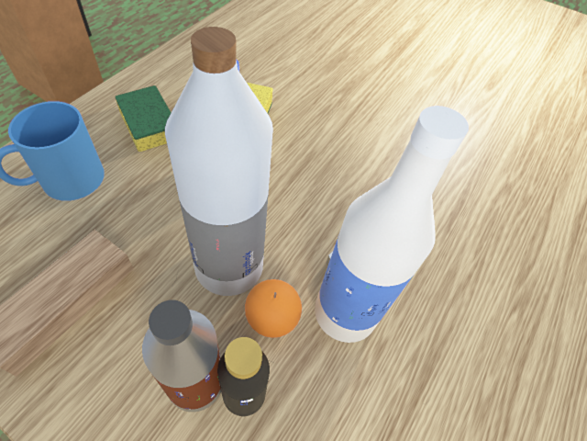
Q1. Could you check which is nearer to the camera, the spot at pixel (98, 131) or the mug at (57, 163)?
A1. The mug at (57, 163)

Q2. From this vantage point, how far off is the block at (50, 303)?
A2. 43.2 cm

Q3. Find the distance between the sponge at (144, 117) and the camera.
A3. 61.7 cm

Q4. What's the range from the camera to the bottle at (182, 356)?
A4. 30.8 cm

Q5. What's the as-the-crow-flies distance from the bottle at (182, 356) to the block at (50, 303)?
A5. 21.9 cm

